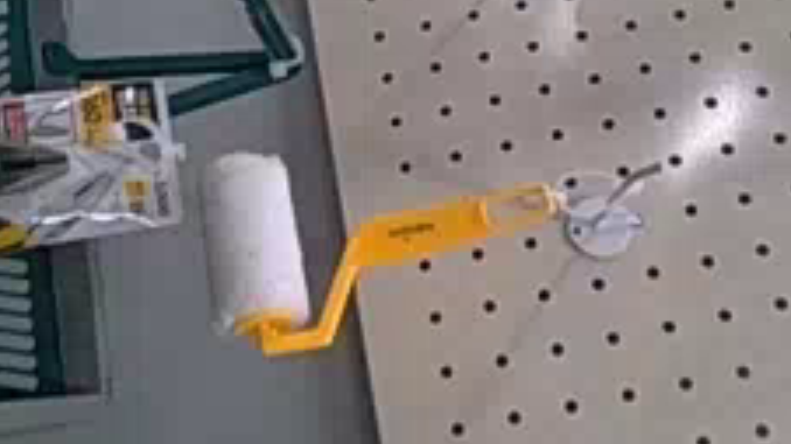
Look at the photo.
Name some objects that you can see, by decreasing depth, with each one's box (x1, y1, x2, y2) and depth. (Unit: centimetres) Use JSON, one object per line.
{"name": "metal pegboard hook", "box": [564, 164, 662, 259], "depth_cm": 40.4}
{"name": "yellow paint roller", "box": [203, 154, 560, 357], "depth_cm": 32.8}

